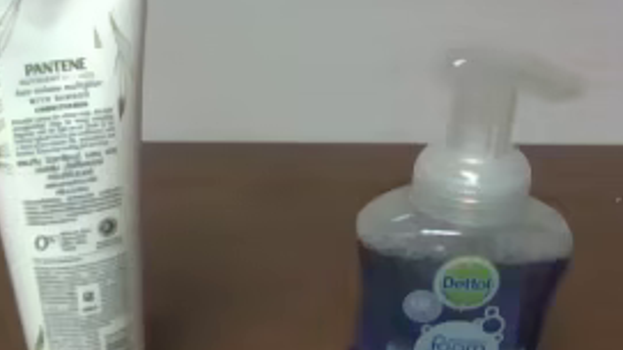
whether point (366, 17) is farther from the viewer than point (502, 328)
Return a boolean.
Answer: true
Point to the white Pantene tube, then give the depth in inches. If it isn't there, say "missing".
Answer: (63, 199), 10.2 in
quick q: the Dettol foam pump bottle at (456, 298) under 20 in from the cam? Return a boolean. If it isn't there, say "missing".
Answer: true
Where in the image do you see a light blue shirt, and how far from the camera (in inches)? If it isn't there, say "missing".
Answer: missing
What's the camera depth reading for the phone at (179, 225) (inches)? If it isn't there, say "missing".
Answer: missing
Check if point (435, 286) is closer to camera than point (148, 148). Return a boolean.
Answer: true
